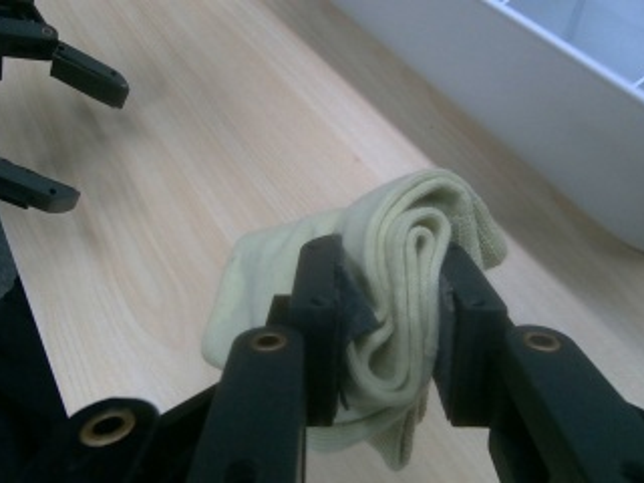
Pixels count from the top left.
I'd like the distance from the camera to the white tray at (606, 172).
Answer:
14.8 centimeters
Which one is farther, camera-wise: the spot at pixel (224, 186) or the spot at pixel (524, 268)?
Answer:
the spot at pixel (224, 186)
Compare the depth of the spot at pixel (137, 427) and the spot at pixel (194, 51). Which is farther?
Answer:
the spot at pixel (194, 51)
